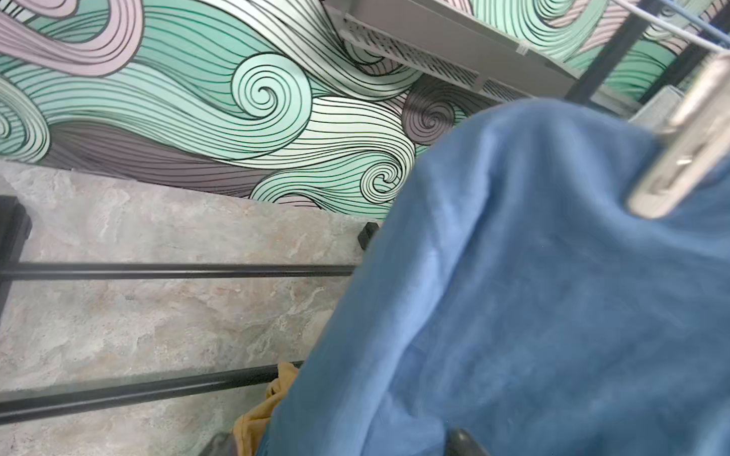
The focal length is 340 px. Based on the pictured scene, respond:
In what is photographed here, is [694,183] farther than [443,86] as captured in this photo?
No

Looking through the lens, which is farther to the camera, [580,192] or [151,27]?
[151,27]

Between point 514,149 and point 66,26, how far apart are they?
588mm

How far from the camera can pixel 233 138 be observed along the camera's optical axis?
1.981ft

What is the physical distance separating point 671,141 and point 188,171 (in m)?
0.658

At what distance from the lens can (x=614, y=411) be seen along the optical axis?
6.28 inches

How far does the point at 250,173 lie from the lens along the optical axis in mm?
657

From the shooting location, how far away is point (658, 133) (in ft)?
0.445

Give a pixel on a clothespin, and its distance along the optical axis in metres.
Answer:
(720,114), 0.122 metres

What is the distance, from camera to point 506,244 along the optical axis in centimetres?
15.8

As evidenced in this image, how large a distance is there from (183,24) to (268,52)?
12.1 centimetres

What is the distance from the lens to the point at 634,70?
73.2cm

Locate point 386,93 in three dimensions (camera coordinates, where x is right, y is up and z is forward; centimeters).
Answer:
(3.6, 22.8, 63.6)

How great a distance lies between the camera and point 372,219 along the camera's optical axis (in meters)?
0.780

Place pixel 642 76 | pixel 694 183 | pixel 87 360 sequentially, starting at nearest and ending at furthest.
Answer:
pixel 694 183, pixel 87 360, pixel 642 76

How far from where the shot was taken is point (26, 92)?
466 mm

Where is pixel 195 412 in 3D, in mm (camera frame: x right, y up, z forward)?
(-197, -200, 367)

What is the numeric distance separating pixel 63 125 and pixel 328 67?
16.93 inches
